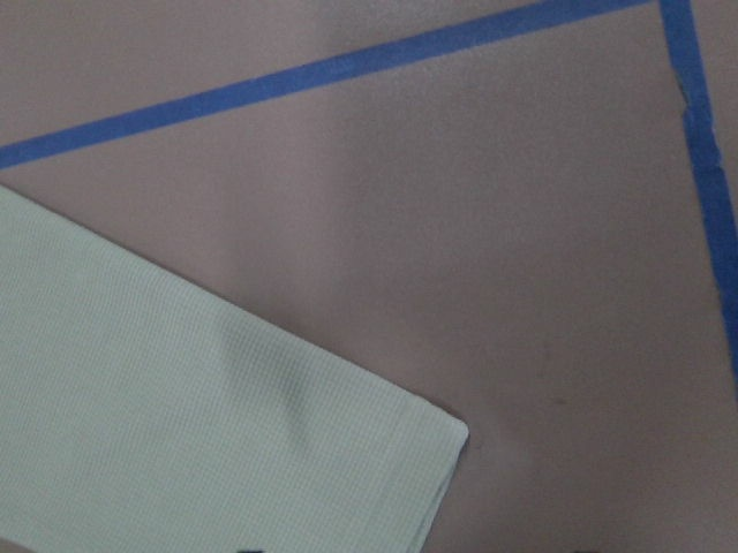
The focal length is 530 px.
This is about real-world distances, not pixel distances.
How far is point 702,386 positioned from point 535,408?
57 mm

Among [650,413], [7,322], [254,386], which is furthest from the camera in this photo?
[7,322]

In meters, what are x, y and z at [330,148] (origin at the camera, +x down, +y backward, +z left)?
(-0.050, -0.211, 0.016)

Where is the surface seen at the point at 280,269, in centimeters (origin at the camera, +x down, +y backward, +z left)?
(-0.2, -21.5, 3.6)

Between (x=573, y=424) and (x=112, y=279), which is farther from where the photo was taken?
(x=112, y=279)

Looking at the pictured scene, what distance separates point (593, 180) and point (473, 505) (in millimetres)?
128

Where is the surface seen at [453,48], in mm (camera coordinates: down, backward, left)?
(-86, -202, -32)

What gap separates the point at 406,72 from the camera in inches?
8.08

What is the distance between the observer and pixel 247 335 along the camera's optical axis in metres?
0.217

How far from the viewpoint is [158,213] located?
226 mm

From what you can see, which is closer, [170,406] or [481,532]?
[481,532]

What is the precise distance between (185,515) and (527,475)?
0.457 ft

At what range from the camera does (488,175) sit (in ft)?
0.653

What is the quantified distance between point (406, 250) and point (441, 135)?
46mm

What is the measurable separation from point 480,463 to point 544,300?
0.216 ft

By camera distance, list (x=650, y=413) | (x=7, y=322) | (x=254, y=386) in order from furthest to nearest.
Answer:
1. (x=7, y=322)
2. (x=254, y=386)
3. (x=650, y=413)

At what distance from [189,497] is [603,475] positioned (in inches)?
6.39

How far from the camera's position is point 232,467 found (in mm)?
218

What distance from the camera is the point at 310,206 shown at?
21.2cm

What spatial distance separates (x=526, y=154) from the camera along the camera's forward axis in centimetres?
19.6

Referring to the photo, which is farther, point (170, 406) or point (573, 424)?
point (170, 406)

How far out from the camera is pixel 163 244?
0.741ft

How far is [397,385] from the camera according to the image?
20.6 centimetres
